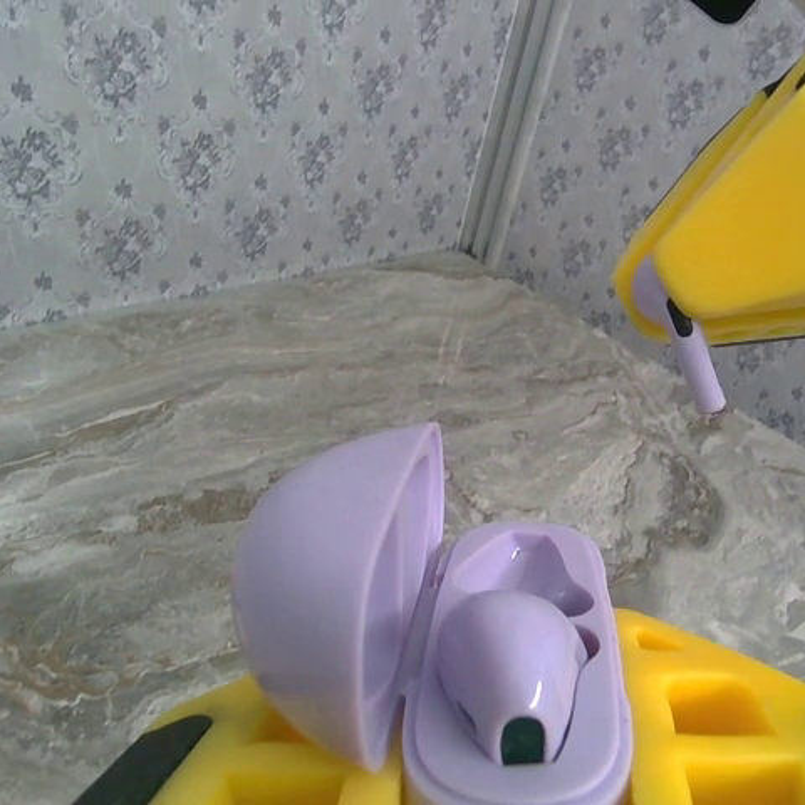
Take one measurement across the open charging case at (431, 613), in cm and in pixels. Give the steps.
Physical size ≈ 3.7 cm
Edges: (235, 613), (612, 613)
Apparent size = 612 − 235 = 377 px
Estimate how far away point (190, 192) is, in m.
0.516
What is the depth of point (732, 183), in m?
0.098
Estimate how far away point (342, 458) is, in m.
0.066
